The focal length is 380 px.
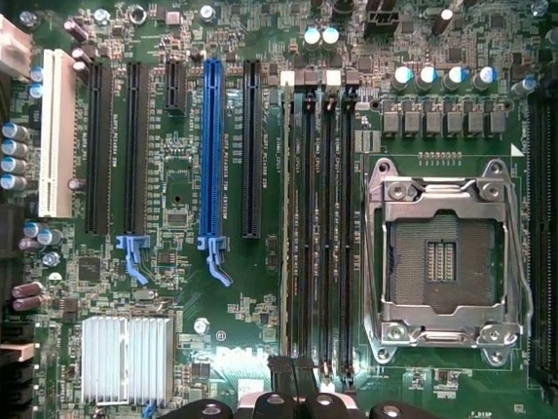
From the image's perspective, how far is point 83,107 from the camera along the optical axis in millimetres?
210

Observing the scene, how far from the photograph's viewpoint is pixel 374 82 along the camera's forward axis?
0.203 metres

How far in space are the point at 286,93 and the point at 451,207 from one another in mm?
98

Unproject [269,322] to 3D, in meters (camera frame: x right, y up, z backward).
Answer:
(-0.005, -0.059, -0.198)

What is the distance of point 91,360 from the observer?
0.622ft

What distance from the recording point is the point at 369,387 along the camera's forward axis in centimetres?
19.3

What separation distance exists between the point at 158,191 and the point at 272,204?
0.062 m

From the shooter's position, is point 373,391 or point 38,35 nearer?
point 373,391

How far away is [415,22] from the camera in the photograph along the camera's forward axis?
0.669 ft

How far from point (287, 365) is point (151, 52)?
17.7cm

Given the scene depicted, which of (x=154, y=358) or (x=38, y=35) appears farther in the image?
(x=38, y=35)

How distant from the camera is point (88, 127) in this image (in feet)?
0.665

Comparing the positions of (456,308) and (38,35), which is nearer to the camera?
(456,308)

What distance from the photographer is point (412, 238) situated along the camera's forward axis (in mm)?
194

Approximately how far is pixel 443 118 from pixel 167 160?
0.145 m

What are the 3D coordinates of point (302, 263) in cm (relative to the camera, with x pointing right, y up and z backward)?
(1.2, -2.8, -19.7)

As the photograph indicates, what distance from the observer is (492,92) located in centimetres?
20.0

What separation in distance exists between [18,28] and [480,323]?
0.293 m

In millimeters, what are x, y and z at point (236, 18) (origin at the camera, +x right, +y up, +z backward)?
(-23, 103, -209)

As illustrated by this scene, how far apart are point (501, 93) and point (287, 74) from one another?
0.111 metres

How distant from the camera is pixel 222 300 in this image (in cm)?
20.0
